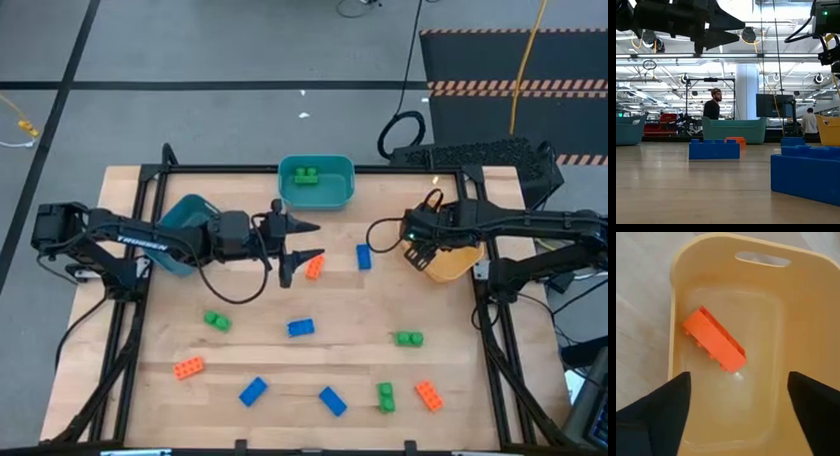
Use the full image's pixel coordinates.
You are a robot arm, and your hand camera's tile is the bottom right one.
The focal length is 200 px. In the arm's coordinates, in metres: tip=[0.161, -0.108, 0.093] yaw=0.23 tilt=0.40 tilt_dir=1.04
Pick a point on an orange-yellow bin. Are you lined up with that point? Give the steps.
Orange-yellow bin: at (813, 313)
Going straight down, the gripper lands at: (703, 355)
Offset right in the picture ≈ 0.094 m
Offset up in the picture ≈ 0.043 m
Picture right, in the arm's axes = (cos(yaw), sin(yaw)) = (cos(0.23), sin(0.23)) = (0.974, 0.228)
Picture up, in the arm's axes = (-sin(yaw), cos(yaw)) = (-0.228, 0.974)
Move = offset right * picture right + offset up * picture up = 0.094 * (0.974, 0.228) + 0.043 * (-0.228, 0.974) = (0.082, 0.063) m
Goal = tip + move = (0.161, -0.108) + (0.082, 0.063) = (0.243, -0.045) m
Distance to move = sqrt(0.082^2 + 0.063^2) = 0.103 m
Lined up (within 0.02 m)? 0.103 >= 0.02, so no
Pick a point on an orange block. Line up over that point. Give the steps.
Orange block: at (714, 348)
Going straight down, the gripper lands at: (703, 355)
Offset right in the picture ≈ 0.003 m
Offset up in the picture ≈ 0.010 m
Picture right, in the arm's axes = (cos(yaw), sin(yaw)) = (cos(0.23), sin(0.23)) = (0.974, 0.228)
Picture up, in the arm's axes = (-sin(yaw), cos(yaw)) = (-0.228, 0.974)
Move = offset right * picture right + offset up * picture up = 0.003 * (0.974, 0.228) + 0.010 * (-0.228, 0.974) = (0.001, 0.010) m
Goal = tip + move = (0.161, -0.108) + (0.001, 0.010) = (0.162, -0.098) m
Distance to move = sqrt(0.001^2 + 0.010^2) = 0.010 m
Lined up already (within 0.02 m)? 0.010 < 0.02, so yes
